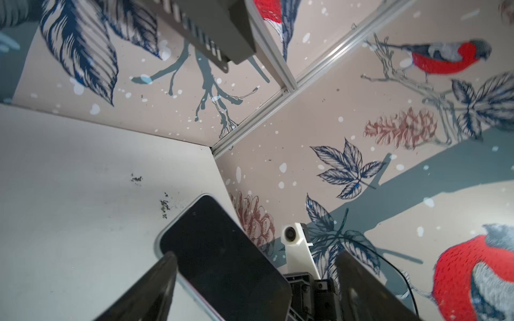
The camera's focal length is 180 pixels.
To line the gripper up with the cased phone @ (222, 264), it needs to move 30mm to the left.
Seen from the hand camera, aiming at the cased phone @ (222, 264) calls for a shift down.
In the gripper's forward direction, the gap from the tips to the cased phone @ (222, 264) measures 42mm.
